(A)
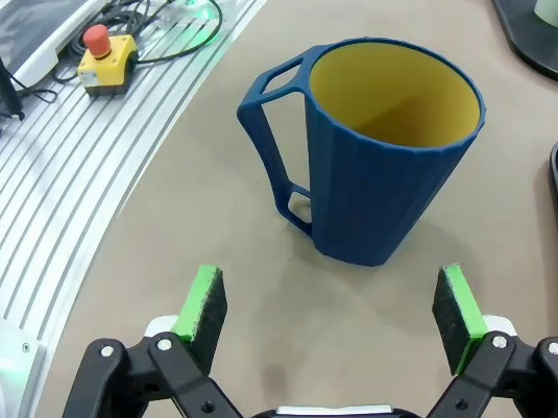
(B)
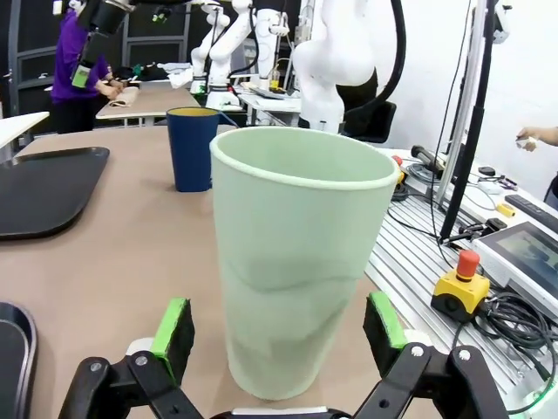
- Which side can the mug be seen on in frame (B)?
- left
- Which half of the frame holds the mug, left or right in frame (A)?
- right
